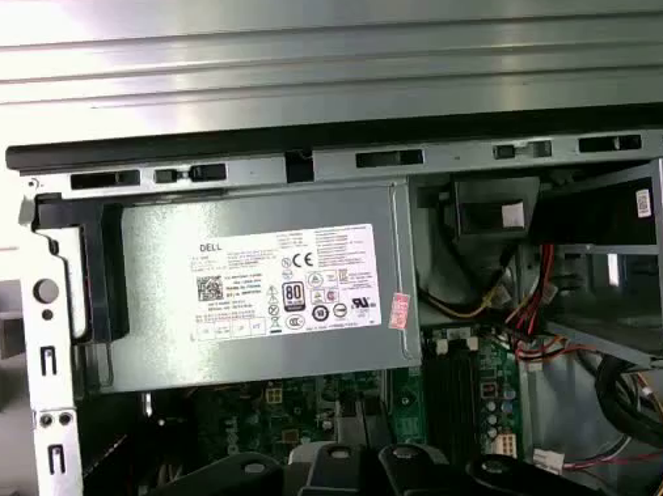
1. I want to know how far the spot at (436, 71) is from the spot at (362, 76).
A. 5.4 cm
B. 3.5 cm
A. 5.4 cm
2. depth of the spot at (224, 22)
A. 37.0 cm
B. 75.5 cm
A. 37.0 cm
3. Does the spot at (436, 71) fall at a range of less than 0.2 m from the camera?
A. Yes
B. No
B. No
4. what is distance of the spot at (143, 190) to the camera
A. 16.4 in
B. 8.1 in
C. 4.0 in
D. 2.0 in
B. 8.1 in
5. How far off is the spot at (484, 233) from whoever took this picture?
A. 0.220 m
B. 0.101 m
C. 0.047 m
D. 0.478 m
A. 0.220 m
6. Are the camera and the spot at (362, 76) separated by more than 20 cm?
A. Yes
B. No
A. Yes
